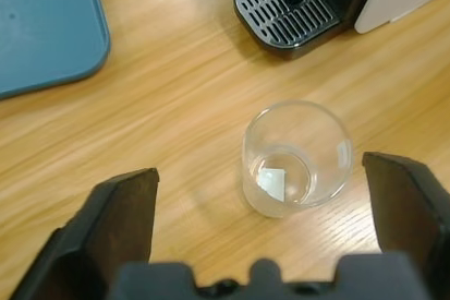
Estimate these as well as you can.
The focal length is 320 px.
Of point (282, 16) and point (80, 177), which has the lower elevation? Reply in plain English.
The one that's lower is point (80, 177).
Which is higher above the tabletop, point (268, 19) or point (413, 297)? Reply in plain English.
The one that's higher is point (413, 297).
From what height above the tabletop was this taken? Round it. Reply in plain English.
The camera is 0.27 meters above the tabletop.
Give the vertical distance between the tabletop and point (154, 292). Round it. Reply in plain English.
Point (154, 292) is 0.22 meters above the tabletop.
